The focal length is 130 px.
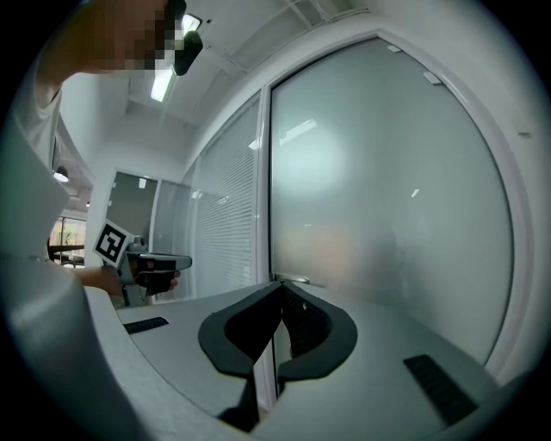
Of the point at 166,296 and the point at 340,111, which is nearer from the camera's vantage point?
the point at 340,111

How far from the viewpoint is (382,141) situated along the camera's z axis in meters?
0.311

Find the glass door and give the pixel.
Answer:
[378, 189]

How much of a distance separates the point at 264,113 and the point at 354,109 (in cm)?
52.0

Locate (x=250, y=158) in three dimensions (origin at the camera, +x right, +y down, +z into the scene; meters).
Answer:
(-0.152, -0.327, 0.678)

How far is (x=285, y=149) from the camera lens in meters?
0.565

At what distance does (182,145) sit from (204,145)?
1433mm

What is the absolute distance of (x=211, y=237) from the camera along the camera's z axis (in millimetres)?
884

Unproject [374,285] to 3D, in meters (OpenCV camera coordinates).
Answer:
(0.273, 0.192, 0.295)

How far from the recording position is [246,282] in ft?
1.950

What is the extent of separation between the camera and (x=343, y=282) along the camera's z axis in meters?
0.354

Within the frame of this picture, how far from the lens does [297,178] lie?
1.660 feet

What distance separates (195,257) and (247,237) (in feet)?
2.813

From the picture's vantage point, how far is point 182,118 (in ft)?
6.279

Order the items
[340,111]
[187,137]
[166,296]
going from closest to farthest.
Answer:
[340,111] → [166,296] → [187,137]

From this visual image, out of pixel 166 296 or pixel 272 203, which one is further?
pixel 166 296

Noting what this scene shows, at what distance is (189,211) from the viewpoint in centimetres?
132.2

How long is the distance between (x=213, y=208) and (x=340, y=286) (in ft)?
3.023
